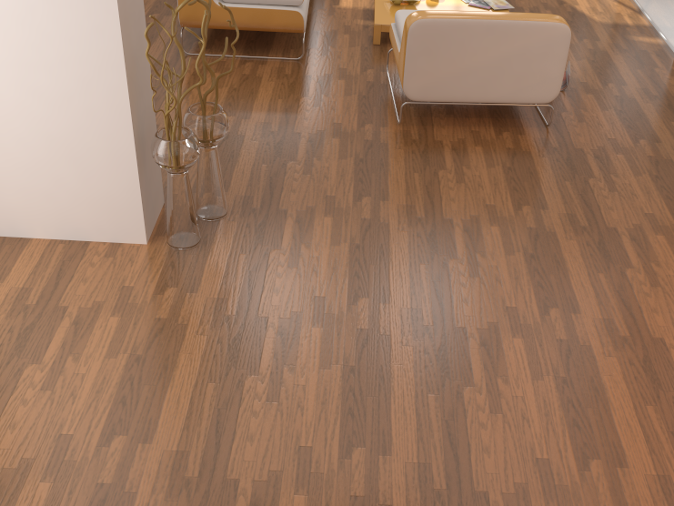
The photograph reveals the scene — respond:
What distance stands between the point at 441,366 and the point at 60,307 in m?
1.53

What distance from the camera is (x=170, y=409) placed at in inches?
112

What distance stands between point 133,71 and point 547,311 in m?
1.96

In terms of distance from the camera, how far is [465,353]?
10.2ft

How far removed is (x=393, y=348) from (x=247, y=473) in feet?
2.60

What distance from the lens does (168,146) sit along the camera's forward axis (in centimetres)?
329

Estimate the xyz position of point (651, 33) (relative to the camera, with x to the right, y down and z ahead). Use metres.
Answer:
(2.42, -1.69, 6.10)

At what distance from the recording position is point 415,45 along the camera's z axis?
14.3 feet

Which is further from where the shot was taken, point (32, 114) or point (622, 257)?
point (622, 257)

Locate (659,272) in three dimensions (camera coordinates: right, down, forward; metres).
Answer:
(1.46, 0.09, 3.59)

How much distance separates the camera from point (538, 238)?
12.4 feet

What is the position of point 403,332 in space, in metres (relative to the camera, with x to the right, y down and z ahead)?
(0.26, 0.32, 3.21)

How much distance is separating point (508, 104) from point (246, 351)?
2.35m

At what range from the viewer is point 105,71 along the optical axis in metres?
3.16

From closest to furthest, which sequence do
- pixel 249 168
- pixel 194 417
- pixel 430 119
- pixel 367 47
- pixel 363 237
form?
pixel 194 417, pixel 363 237, pixel 249 168, pixel 430 119, pixel 367 47

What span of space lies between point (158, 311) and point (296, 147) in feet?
4.88

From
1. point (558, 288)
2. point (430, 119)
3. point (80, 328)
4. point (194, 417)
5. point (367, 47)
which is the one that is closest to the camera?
point (194, 417)

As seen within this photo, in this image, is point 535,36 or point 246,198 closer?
point 246,198

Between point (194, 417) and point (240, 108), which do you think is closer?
point (194, 417)

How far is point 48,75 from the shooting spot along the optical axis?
3.18 metres

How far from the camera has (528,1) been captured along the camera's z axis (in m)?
6.59

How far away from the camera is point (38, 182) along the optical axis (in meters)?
3.47

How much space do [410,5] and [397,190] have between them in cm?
239
